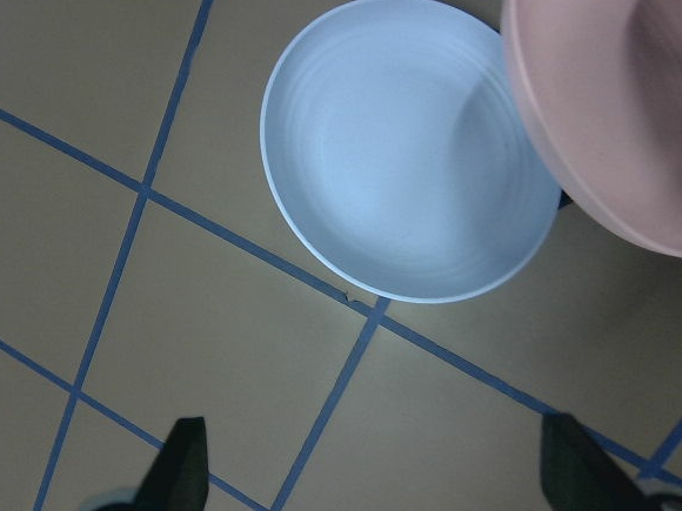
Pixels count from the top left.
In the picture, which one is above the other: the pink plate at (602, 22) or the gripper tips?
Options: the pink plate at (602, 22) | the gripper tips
the pink plate at (602, 22)
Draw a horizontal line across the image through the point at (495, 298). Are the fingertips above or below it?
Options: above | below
below
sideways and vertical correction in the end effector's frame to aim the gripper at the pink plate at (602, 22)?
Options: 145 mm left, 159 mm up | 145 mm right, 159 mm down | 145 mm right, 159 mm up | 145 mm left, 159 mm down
145 mm right, 159 mm up
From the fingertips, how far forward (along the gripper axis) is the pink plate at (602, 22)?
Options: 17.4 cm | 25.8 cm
17.4 cm
